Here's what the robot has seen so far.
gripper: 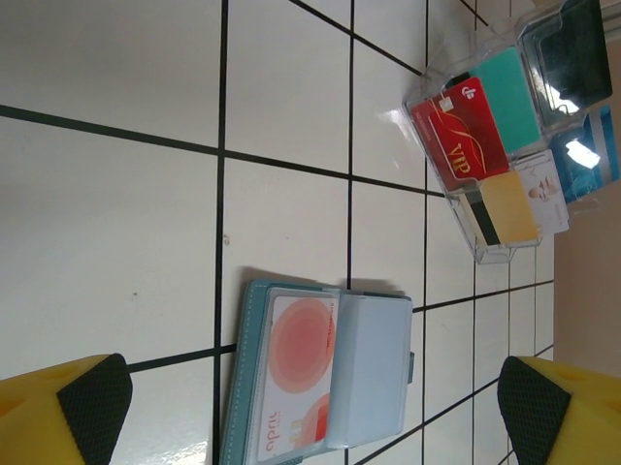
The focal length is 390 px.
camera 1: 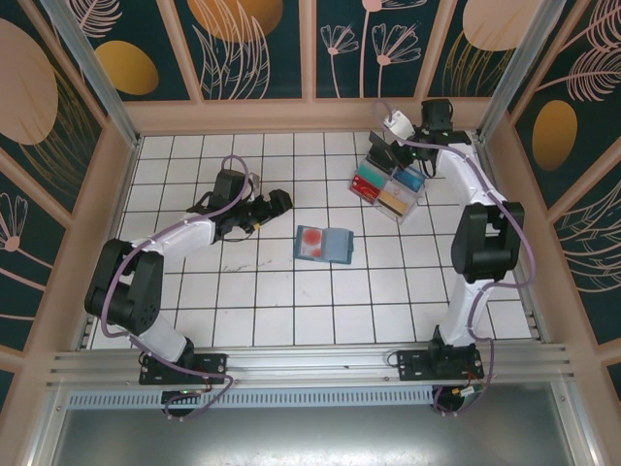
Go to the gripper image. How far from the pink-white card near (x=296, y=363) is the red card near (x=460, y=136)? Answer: about 23 centimeters
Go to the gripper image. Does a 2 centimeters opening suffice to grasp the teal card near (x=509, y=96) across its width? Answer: no
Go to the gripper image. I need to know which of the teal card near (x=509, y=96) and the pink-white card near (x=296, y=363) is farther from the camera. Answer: the teal card
